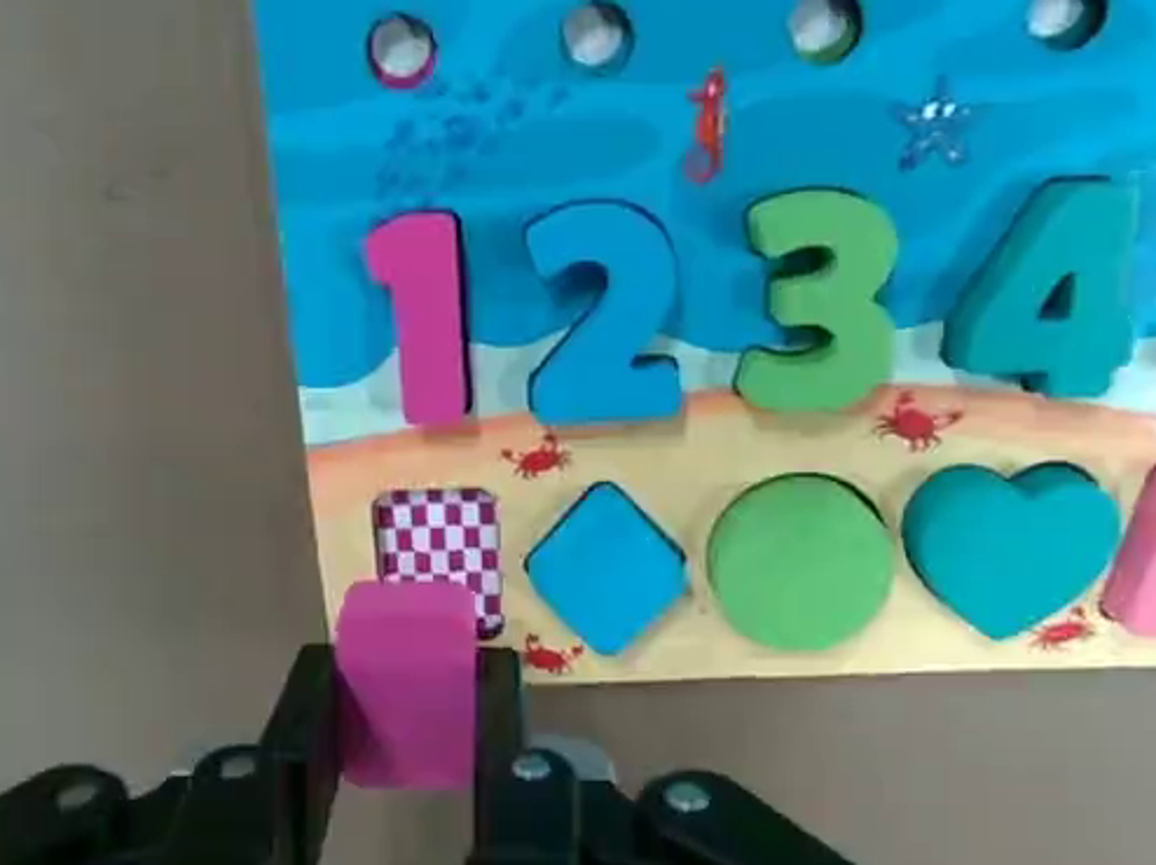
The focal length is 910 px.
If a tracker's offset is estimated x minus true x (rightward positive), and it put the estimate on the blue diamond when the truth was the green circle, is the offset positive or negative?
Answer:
negative
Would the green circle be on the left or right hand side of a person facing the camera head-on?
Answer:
left
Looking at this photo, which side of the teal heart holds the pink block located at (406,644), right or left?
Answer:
left
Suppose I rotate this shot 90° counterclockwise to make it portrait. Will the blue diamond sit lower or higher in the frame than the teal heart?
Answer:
lower
